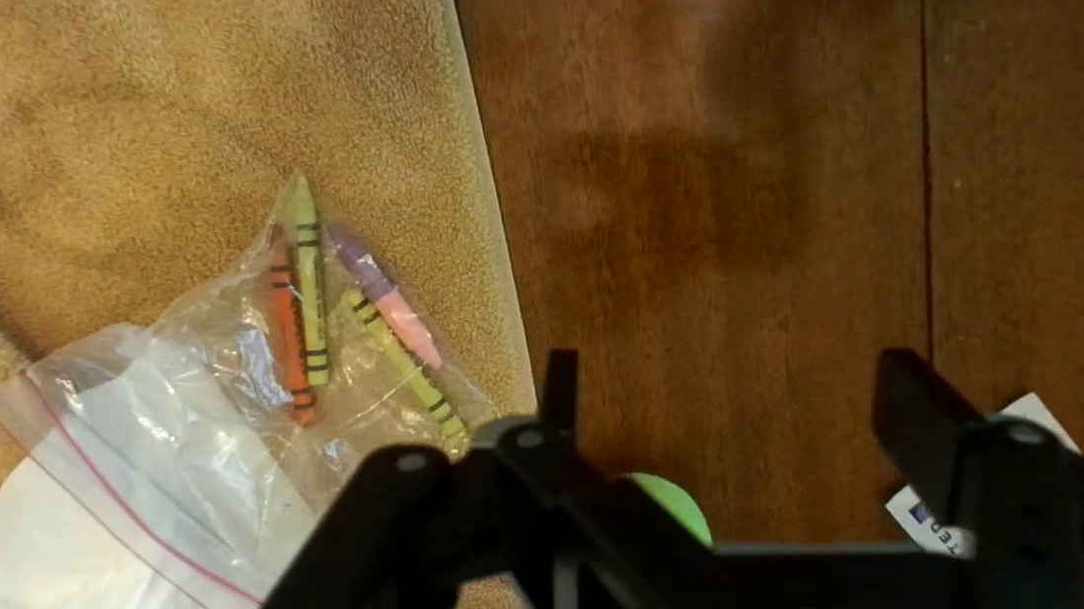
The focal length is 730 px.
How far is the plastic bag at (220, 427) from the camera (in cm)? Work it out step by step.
Physical size ≈ 14.7 cm
Endpoints: (101, 523), (397, 287)
Apparent size = √((397 - 101)² + (523 - 287)²) = 379 px
Depth = focal length · physical size / apparent size = 730 · 14.7 / 379 = 28.3 cm
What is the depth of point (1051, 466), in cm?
11.0
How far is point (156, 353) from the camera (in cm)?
27.0
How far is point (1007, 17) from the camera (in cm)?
28.6
